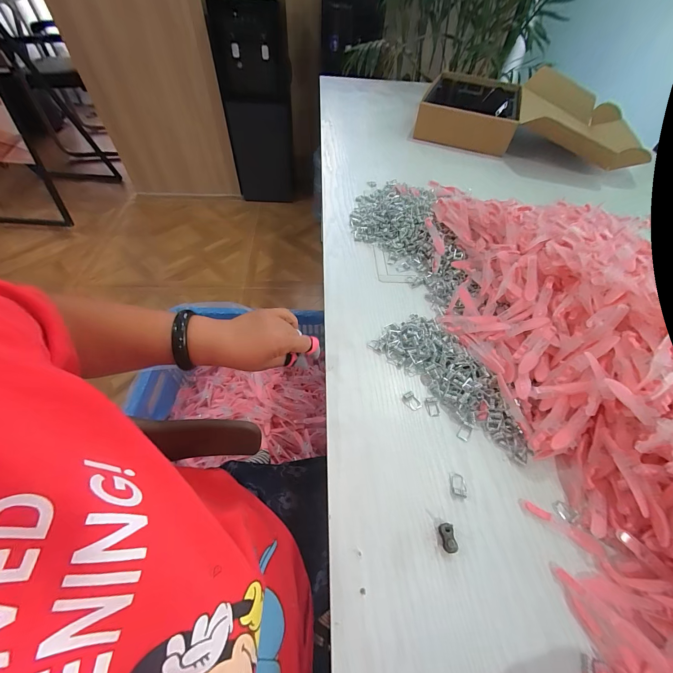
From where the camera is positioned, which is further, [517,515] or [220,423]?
[220,423]

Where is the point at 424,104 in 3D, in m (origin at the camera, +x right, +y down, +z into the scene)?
(0.254, -0.671, 0.882)

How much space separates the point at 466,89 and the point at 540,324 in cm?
112.8

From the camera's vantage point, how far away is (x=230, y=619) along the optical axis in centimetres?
20.4

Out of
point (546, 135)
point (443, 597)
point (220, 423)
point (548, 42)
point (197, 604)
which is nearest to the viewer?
point (197, 604)

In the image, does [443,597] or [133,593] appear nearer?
[133,593]

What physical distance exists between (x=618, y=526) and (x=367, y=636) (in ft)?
0.833

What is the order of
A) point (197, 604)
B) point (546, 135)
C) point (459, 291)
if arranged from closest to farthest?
point (197, 604), point (459, 291), point (546, 135)

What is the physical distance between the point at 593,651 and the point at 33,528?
16.02 inches

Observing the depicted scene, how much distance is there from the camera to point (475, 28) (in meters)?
1.425

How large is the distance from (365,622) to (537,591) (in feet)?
0.517

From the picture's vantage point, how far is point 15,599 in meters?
0.147

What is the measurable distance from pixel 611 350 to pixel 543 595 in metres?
0.255

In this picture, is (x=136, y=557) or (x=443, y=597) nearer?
(x=136, y=557)

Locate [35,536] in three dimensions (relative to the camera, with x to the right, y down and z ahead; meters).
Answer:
(-0.151, 0.101, 0.153)

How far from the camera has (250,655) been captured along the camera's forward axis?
209mm

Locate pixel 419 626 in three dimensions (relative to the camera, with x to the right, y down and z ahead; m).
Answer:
(0.070, 0.244, 0.256)

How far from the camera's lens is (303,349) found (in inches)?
14.90

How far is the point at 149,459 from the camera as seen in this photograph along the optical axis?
9.10 inches

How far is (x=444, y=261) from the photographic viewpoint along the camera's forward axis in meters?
0.526

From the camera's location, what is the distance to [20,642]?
142 mm

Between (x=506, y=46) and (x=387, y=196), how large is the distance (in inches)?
60.71

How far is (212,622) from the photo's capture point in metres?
0.194
